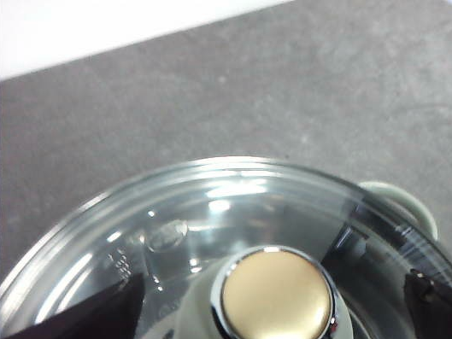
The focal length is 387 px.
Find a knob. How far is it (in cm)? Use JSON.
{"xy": [274, 311], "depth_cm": 14.2}
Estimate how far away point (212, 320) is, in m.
0.154
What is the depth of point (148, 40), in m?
0.581
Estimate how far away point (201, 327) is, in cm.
15.6
